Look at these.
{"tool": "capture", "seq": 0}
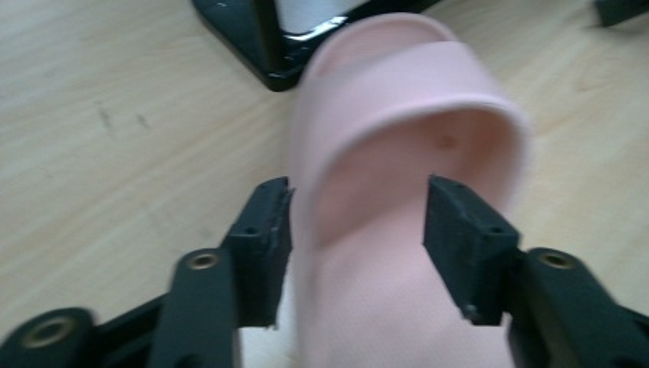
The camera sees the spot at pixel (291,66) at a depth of 223 mm.
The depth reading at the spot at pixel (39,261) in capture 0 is 176 mm.
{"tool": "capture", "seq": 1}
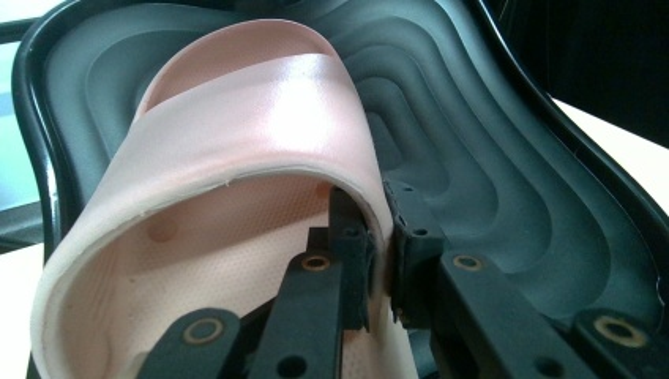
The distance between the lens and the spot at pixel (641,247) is 165 mm.
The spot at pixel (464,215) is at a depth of 174 mm.
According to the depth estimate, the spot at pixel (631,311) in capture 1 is 151 mm from the camera.
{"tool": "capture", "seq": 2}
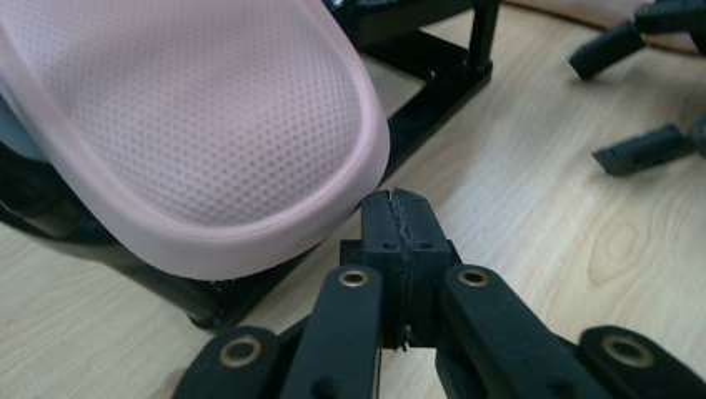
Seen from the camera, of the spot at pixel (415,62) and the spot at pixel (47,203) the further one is the spot at pixel (415,62).
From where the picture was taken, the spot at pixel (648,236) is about 194 mm away.
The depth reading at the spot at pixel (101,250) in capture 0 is 177 mm.
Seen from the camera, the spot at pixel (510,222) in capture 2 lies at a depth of 210 mm.
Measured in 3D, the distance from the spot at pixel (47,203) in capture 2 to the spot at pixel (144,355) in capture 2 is 126 mm.
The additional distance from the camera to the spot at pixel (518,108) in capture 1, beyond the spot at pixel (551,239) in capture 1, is 35 mm.
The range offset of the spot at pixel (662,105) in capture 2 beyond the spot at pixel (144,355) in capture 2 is 50 mm.
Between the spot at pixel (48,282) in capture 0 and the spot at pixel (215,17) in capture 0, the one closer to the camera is the spot at pixel (48,282) in capture 0.
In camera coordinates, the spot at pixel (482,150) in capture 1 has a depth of 195 mm.
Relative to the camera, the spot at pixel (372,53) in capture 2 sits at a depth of 305 mm.
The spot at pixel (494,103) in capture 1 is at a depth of 206 mm.
